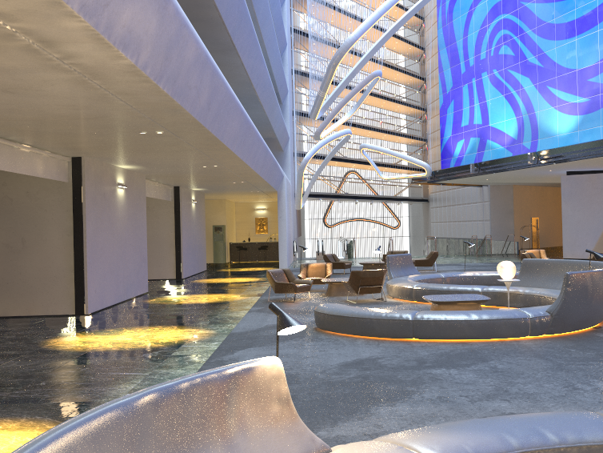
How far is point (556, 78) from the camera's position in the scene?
3045 cm

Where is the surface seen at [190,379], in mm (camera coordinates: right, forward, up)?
(-576, 3735, -799)

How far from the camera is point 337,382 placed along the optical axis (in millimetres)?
7986

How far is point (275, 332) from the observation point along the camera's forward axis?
1205 cm

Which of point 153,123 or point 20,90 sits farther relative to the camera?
point 153,123

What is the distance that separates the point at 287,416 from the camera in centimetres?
421

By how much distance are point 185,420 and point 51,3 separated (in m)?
3.35

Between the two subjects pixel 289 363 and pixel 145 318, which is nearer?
pixel 289 363

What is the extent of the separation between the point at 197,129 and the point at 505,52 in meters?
26.2

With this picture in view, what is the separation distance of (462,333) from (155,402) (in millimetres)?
7635

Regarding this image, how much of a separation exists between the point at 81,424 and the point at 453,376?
5.87 metres

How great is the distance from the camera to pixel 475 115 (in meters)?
37.2

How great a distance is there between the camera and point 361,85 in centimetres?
2950

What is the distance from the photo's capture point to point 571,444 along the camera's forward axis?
14.4 ft

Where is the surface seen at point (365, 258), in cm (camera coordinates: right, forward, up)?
(351, 3890, -178)

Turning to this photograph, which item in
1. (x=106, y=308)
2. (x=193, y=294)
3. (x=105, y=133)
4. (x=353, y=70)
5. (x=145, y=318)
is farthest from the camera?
(x=353, y=70)

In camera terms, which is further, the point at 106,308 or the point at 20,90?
the point at 106,308

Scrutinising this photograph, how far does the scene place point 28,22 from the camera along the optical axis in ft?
18.9

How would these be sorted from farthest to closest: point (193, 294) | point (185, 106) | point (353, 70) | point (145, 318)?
point (353, 70)
point (193, 294)
point (145, 318)
point (185, 106)

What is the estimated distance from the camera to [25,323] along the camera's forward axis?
1446 centimetres

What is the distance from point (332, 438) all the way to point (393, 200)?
162ft

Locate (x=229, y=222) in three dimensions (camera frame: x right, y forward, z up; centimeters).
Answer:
(-406, 4017, 25)

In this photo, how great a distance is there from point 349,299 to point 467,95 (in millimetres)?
23975
